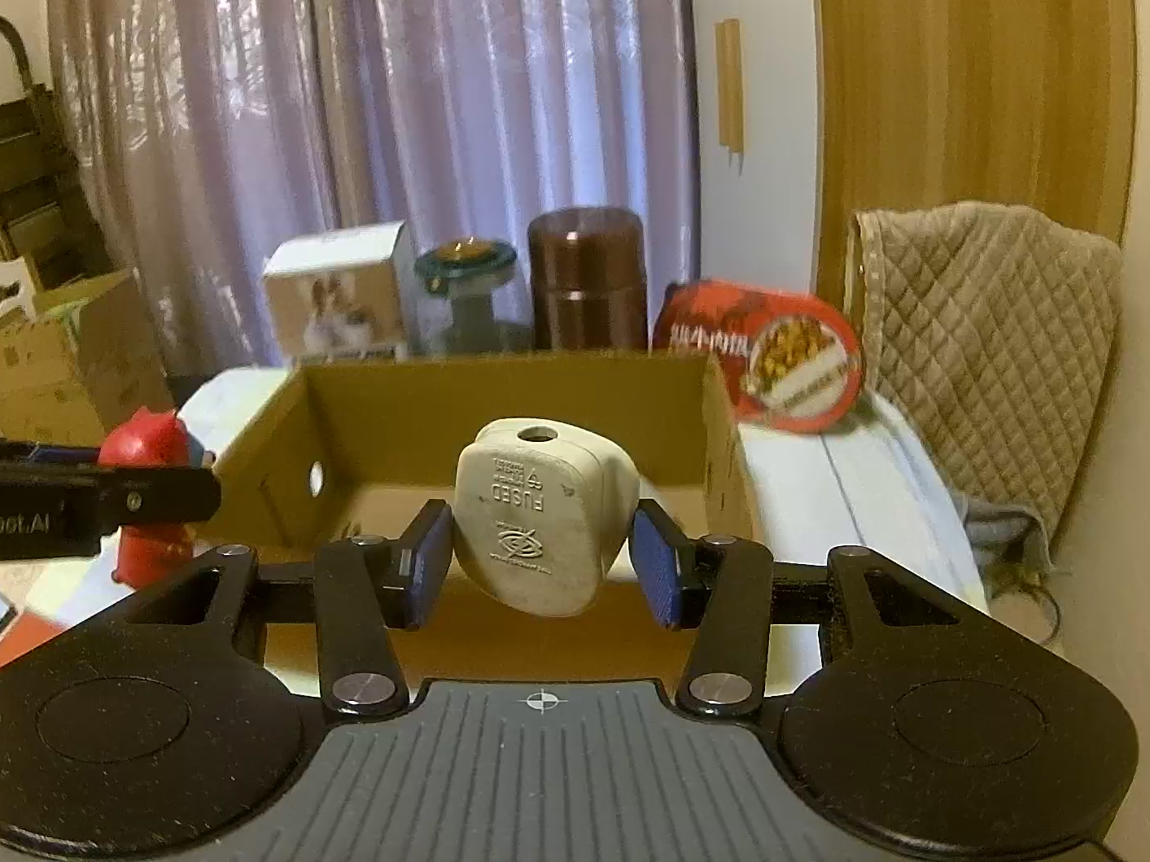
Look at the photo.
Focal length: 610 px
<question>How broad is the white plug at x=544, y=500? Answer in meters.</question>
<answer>I'd say 0.039 m.</answer>
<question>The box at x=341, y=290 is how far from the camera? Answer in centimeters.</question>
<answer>Approximately 54.1 cm.</answer>
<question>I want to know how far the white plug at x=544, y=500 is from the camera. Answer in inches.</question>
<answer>Looks like 4.9 in.</answer>
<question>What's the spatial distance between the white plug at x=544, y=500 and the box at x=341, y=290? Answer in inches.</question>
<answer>My estimate is 18.4 in.</answer>
